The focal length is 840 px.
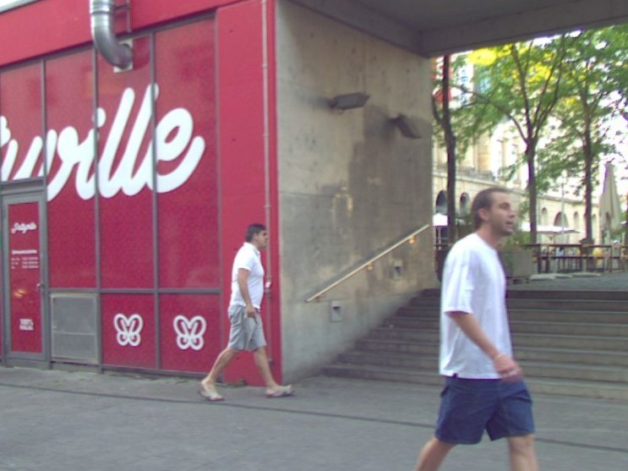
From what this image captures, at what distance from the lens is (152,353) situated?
33.4 feet

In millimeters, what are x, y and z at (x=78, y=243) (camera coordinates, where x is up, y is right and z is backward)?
(-108, -3146, -10965)

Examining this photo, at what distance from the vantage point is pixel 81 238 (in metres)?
10.9

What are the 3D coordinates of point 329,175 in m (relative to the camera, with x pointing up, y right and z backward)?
(0.68, 0.17, -10.01)

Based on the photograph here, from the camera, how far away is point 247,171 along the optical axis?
9.36 metres

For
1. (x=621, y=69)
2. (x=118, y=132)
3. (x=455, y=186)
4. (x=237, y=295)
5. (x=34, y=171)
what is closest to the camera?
(x=455, y=186)

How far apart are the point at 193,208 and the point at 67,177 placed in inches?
89.6

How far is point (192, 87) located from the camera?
32.5 ft

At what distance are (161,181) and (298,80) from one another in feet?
6.76

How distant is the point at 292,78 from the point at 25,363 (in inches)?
217

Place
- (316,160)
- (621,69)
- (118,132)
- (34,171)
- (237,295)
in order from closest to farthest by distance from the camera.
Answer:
(237,295) < (316,160) < (118,132) < (34,171) < (621,69)

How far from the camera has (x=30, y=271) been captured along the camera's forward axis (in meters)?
11.5

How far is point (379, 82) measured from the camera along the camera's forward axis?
36.6 ft

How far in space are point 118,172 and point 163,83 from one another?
1.25 metres

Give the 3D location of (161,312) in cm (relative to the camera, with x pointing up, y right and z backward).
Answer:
(-91, -186, -1013)

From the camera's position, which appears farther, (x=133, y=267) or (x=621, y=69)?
(x=621, y=69)

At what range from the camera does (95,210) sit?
10.8 m

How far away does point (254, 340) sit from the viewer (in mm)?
8477

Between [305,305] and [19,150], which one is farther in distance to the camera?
[19,150]

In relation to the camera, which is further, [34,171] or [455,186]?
[34,171]

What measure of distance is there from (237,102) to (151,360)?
3.23 meters

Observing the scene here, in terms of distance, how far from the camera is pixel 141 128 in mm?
10355

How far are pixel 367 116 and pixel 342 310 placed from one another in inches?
96.8
